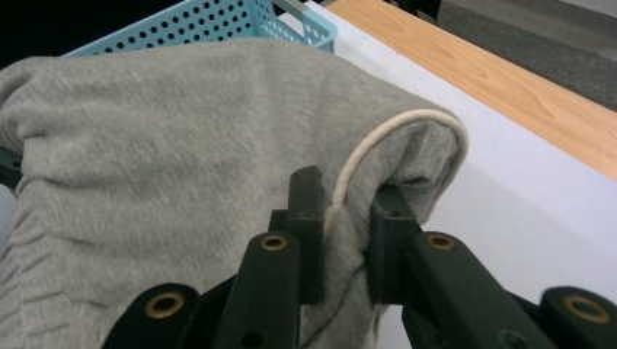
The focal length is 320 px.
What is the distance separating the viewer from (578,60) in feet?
3.977

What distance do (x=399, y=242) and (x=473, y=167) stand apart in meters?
0.255

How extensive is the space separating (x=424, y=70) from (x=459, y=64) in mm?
61

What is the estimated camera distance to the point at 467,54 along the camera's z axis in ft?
1.333

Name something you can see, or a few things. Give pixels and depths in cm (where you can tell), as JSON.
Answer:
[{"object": "blue basket", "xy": [219, 22], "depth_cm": 42.7}, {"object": "garment", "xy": [181, 167]}, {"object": "pale drawstring", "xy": [379, 137]}]

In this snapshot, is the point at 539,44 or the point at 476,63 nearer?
the point at 476,63

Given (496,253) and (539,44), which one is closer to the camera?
(496,253)

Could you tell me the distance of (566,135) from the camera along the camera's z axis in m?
0.320

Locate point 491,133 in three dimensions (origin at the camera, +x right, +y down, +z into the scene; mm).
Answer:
(181, -40, 310)

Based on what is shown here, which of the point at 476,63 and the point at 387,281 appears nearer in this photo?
the point at 387,281

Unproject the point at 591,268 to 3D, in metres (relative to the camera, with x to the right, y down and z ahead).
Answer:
(0.206, 0.069, 0.228)

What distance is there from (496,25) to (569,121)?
135.6cm

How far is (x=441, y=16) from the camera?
1494 mm

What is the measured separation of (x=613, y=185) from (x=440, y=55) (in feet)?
0.782

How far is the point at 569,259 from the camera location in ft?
0.766

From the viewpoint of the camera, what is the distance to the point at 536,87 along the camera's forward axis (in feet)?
1.177

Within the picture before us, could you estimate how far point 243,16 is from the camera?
0.441m

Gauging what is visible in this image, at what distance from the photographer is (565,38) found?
50.65 inches
